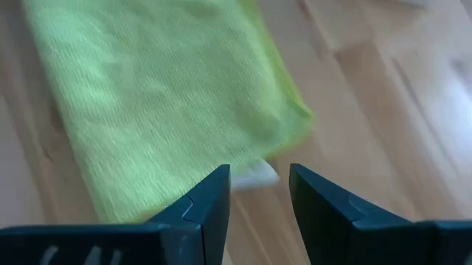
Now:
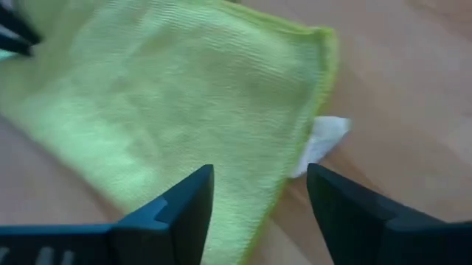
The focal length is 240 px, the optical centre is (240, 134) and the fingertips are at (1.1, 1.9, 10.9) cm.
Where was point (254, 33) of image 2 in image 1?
[267, 72]
